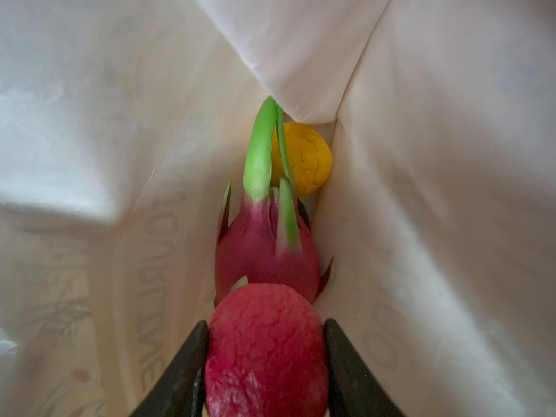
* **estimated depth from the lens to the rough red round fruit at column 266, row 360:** 80 mm
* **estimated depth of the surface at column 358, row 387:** 66 mm
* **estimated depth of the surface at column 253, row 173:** 146 mm
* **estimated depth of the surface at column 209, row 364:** 83 mm
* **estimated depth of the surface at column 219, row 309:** 95 mm
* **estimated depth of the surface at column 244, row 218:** 154 mm
